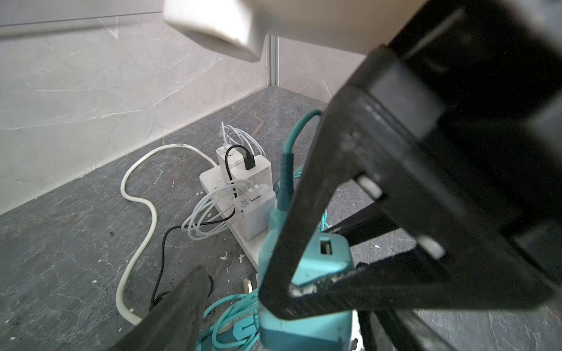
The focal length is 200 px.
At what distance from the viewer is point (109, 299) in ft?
0.786

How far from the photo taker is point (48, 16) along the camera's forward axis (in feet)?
1.003

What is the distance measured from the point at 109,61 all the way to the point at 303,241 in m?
0.512

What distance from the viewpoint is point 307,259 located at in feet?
0.260

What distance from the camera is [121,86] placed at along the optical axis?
410mm

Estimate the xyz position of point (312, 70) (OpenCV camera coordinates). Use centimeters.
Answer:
(10.6, -30.1, 65.0)

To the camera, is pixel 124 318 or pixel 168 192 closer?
pixel 124 318

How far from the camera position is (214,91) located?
0.597m

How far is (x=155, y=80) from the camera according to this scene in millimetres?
458

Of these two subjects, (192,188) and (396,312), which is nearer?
(396,312)

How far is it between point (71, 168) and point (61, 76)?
161 mm

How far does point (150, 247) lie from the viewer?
286 millimetres

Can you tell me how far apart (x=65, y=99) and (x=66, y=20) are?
12.1 centimetres

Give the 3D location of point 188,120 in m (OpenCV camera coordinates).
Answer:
(-0.262, -0.125, 0.556)

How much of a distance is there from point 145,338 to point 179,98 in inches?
21.94

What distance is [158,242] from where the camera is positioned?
11.48 inches

